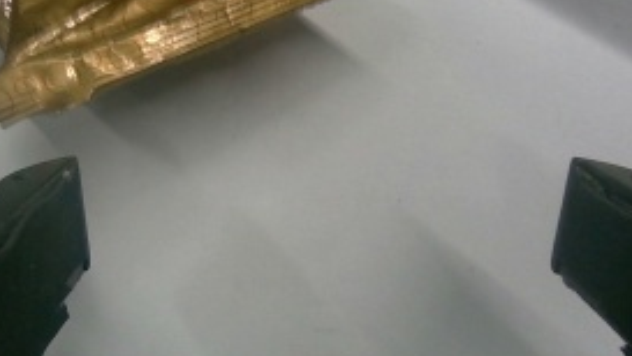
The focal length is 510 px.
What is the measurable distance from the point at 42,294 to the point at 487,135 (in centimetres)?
11.8

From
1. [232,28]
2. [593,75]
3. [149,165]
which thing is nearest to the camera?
[232,28]

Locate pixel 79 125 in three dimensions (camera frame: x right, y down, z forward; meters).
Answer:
(-0.067, -0.015, 0.138)

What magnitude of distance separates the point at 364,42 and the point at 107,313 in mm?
106

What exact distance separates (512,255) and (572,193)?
4.6 centimetres

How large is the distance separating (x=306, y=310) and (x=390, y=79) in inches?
2.84

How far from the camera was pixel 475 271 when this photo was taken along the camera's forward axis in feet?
0.42

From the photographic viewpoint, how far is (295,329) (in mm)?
118

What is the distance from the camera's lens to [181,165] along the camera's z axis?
0.13m

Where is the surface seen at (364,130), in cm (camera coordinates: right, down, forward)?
(1.3, -1.4, 14.3)

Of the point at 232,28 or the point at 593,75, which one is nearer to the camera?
the point at 232,28

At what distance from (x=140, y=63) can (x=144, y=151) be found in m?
0.03

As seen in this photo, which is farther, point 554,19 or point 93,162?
point 554,19

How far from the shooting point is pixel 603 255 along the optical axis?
0.271ft

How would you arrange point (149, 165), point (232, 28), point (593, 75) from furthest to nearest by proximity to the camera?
point (593, 75), point (149, 165), point (232, 28)

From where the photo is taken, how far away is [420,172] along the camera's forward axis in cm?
13.8

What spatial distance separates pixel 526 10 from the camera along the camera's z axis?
16.6 centimetres

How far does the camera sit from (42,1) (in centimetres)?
10.8

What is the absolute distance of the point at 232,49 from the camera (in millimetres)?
152

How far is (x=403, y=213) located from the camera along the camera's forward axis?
13.3 cm

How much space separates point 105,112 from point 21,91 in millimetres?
38

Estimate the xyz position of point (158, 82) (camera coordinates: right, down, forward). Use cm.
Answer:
(-4.7, -2.9, 14.5)

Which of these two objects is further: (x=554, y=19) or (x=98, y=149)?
(x=554, y=19)
